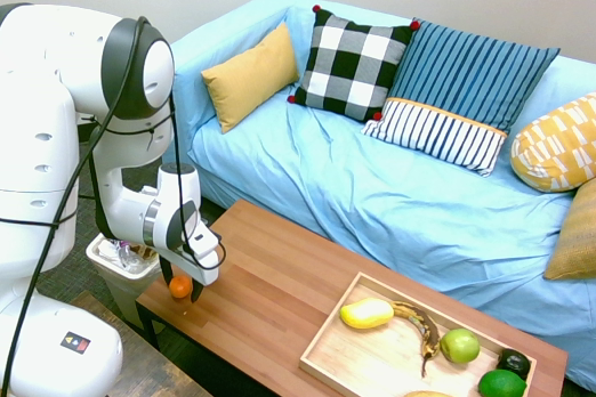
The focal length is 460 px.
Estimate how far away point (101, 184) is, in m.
0.780
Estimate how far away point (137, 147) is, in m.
0.659
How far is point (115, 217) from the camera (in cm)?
84.3
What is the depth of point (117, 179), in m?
0.769
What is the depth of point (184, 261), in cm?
102.3
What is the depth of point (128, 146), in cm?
66.3
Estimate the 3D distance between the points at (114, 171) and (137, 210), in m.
0.127
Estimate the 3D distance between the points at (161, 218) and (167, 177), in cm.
8.9
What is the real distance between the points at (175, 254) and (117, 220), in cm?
21.8
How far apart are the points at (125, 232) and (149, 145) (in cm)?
24.8
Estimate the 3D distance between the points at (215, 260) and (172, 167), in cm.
22.2
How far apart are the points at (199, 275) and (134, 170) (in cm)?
36.0
